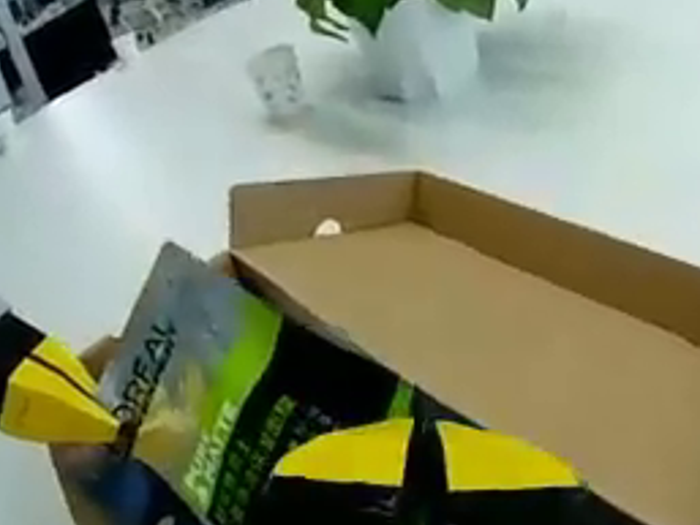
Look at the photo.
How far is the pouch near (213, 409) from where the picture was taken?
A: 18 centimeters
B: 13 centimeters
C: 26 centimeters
A
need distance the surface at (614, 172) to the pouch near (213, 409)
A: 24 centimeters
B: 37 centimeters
B
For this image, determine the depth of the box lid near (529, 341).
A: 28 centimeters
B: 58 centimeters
A
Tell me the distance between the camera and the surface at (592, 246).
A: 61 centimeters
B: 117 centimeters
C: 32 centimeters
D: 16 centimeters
C
